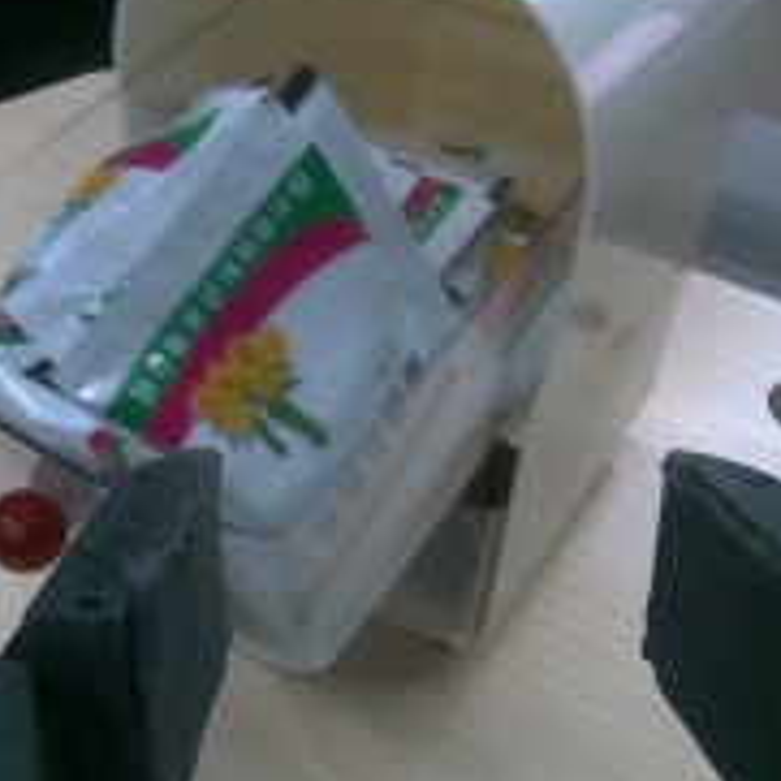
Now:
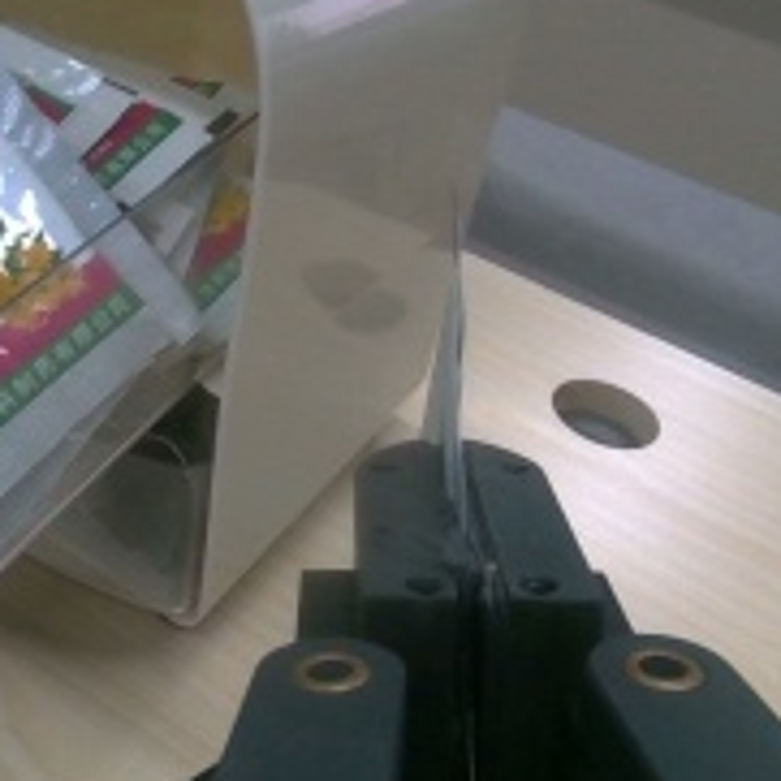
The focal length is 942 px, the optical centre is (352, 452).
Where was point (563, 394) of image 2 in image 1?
[776, 397]
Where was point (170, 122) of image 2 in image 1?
[452, 194]
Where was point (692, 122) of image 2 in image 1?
out of view
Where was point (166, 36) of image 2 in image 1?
[413, 101]
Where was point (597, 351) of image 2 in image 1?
out of view
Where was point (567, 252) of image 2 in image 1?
[708, 225]
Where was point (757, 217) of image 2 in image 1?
out of view
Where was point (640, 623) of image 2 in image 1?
out of view
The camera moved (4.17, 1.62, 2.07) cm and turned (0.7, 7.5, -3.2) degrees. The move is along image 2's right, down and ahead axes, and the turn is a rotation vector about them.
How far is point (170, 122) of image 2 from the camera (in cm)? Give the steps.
Same point in image 1: (452, 194)
Lens distortion: small
Corrected for the turn = (452, 194) rotated by (-0.7, -7.5, 3.2) degrees = (342, 210)
Shift in x = 342 - 170 = 172 px
Pixels from centre = 342 - 352 = -10 px
Depth = (focal length · move right - pixels from centre · move ahead) / shift = (942 · 4.17 - (-10) · 2.07) / 172 = (3928.14 - (-20.7)) / 172 = 3948.84 / 172 = 23.0 cm
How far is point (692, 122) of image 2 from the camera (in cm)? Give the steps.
Same point in image 1: out of view, so can't triangulate
Estimated depth ≈ 142.8 cm
